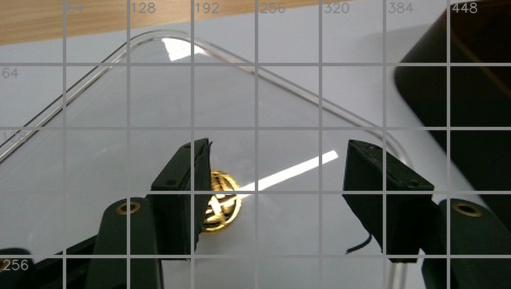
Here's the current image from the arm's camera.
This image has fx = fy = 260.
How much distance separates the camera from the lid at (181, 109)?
19.6 cm
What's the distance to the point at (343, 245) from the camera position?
17.2 cm
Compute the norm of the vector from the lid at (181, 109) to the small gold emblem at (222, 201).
8.0 cm
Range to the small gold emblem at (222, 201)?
15.9 cm
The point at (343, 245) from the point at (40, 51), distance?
26.2 cm
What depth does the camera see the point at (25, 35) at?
20.4 cm
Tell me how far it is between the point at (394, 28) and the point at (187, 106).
25.9 cm
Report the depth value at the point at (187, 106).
19.8 cm
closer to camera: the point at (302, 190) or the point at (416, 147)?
the point at (302, 190)
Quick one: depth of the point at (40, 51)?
19.7 cm
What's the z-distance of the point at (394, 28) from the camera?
30.1 cm
